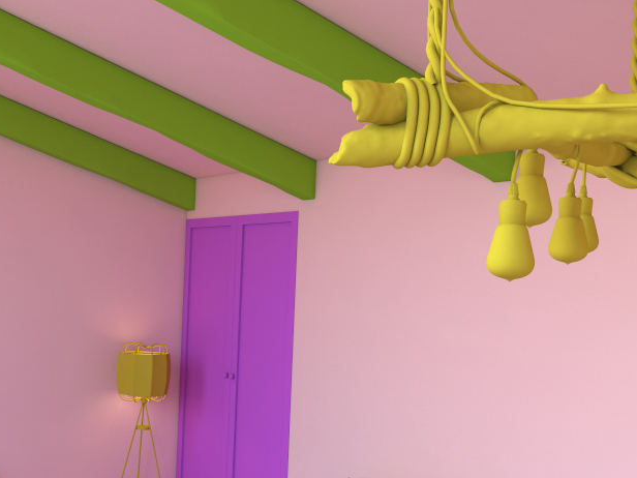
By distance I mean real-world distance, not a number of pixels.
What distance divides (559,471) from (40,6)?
12.6ft

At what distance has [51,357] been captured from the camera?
7386mm

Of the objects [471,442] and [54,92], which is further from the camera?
[54,92]

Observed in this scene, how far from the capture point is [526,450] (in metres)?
5.10

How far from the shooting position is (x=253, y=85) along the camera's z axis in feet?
18.3

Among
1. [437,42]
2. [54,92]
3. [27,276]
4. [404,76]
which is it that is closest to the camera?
[437,42]

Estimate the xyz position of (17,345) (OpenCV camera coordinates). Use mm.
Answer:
(-2435, 854, 7212)

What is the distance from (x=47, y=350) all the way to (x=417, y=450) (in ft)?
10.8

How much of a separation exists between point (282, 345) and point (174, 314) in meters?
1.54

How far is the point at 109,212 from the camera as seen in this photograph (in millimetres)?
7742

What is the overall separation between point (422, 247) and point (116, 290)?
309cm

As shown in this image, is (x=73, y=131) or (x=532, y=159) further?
(x=73, y=131)

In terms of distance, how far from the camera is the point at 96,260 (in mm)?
7661

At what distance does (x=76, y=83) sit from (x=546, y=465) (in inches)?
139

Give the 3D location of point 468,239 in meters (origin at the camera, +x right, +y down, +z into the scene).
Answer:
(0.89, 0.01, 5.54)

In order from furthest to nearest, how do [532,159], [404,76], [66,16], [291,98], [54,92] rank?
[54,92]
[291,98]
[66,16]
[404,76]
[532,159]

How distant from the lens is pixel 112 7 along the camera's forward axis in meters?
4.95

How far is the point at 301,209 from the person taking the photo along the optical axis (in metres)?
6.87

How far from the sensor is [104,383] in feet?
25.2

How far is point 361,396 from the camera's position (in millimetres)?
6199

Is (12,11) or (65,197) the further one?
(65,197)

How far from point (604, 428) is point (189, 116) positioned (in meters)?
3.22

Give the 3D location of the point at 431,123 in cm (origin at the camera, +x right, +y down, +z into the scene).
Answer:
(24, -25, 202)
